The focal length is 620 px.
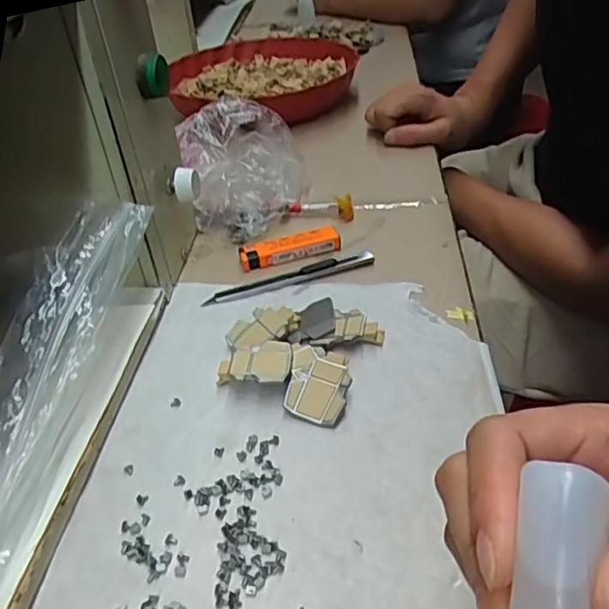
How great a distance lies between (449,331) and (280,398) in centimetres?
12.1

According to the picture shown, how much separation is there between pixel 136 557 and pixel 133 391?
11.5cm

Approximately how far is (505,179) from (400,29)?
1.054 ft

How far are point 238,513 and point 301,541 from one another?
0.036m

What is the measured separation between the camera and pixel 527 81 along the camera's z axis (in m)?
0.668

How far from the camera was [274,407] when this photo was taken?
1.177ft

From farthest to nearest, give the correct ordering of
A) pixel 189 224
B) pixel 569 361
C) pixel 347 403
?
pixel 569 361 > pixel 189 224 > pixel 347 403

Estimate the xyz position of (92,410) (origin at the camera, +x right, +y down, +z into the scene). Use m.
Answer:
(-0.117, 0.059, 0.340)

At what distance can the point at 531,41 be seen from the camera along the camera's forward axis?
59.4cm

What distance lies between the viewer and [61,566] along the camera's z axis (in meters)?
0.291

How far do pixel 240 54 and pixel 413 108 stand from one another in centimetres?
30.8

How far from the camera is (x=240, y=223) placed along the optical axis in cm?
50.1

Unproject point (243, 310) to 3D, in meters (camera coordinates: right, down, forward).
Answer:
(-0.044, 0.004, 0.436)

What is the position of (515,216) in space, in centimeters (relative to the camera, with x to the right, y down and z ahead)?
(20.2, -8.4, 58.9)

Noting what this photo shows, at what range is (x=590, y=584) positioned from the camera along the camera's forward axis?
139 millimetres

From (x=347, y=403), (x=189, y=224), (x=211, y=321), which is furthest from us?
(x=189, y=224)

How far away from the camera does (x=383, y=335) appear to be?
39.9cm

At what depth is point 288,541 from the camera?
29.2 cm

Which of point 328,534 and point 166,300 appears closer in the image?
point 328,534

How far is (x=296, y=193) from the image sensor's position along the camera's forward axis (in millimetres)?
582

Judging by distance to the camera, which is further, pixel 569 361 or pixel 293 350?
pixel 569 361

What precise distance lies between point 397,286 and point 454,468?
0.864 feet
